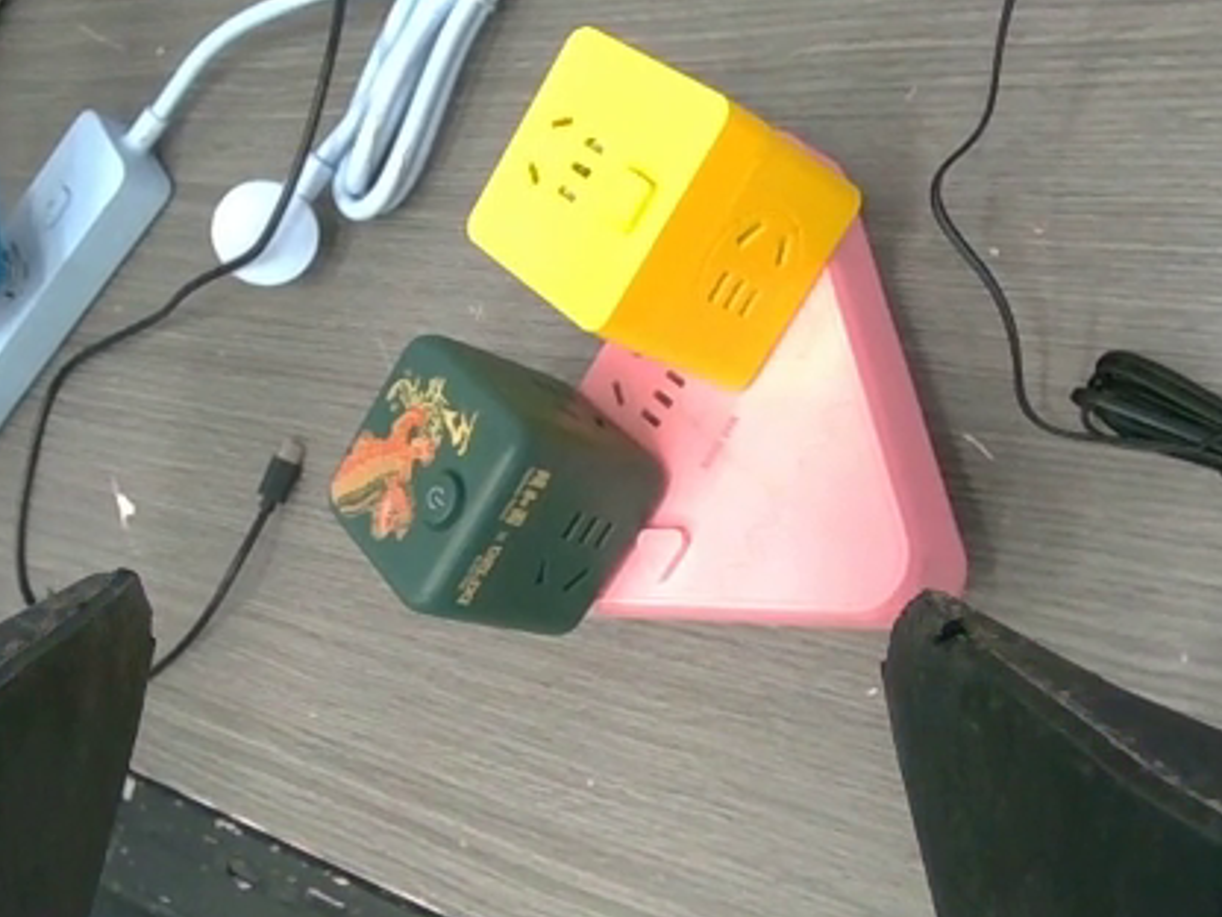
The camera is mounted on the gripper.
If the box drawn around the white power strip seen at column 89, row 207 is expanded until it covers the yellow cube adapter too, which vertical edge of the box stays where it was, the right or left one? left
If depth keying removed only the more distant of the yellow cube adapter and the white power strip, would the white power strip disappear from the picture? yes
If a tracker's offset is estimated x minus true x (rightward positive), and it put the estimate on the yellow cube adapter when the truth was the white power strip, is the offset positive or negative? positive
Suppose both were swapped for identical balls at the same spots. Which ball would appear larger, the white power strip or the yellow cube adapter? the yellow cube adapter
